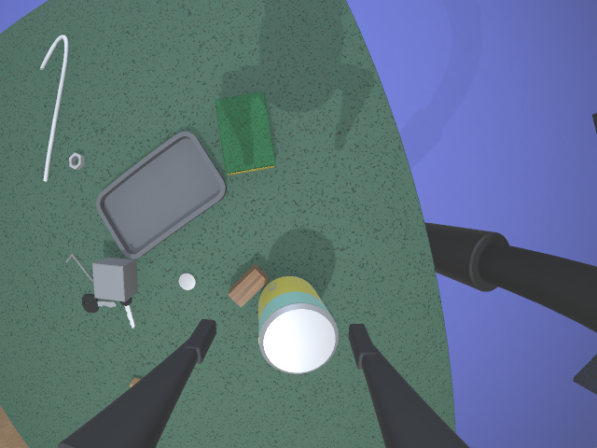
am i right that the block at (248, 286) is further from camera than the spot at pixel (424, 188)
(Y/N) N
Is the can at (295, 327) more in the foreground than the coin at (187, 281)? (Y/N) Y
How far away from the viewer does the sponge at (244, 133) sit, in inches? 12.9 inches
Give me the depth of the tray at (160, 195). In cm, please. 34.1 centimeters
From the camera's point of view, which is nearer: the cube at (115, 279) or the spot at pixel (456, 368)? The cube at (115, 279)
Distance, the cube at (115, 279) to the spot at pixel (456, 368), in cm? 168.3 centimeters
